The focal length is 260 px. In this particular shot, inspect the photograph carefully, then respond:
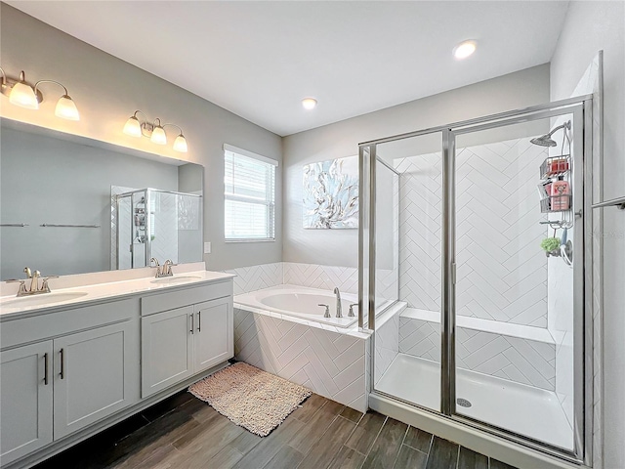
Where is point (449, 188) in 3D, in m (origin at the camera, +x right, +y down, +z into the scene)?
(0.92, -0.31, 1.77)

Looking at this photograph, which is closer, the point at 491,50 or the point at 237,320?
the point at 491,50

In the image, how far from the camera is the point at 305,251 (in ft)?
11.5

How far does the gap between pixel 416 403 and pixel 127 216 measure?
2.59 metres

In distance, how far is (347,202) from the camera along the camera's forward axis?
3.10 metres

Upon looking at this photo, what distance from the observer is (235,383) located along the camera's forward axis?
2156 millimetres

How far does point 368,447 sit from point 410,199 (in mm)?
2079

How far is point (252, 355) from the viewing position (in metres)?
2.45

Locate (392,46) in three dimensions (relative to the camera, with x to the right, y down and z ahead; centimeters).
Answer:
(58, -137, 192)

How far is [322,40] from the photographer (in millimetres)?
1863

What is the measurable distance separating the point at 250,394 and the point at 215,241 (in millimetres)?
1506

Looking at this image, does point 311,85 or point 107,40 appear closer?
point 107,40

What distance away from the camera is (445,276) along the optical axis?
1.76m

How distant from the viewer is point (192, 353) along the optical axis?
79.7 inches

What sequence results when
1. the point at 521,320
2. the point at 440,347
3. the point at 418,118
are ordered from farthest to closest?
the point at 418,118, the point at 521,320, the point at 440,347

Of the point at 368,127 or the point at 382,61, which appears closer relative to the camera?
the point at 382,61

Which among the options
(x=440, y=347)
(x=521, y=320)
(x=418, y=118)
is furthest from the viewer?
(x=418, y=118)

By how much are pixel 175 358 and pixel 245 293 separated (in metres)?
1.22

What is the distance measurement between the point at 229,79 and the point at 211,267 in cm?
181

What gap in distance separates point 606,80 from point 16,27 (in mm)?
3206

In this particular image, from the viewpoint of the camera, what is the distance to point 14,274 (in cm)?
158

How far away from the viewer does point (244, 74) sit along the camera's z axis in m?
2.27

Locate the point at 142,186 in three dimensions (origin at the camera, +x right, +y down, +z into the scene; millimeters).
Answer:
(-1452, -412, 2236)
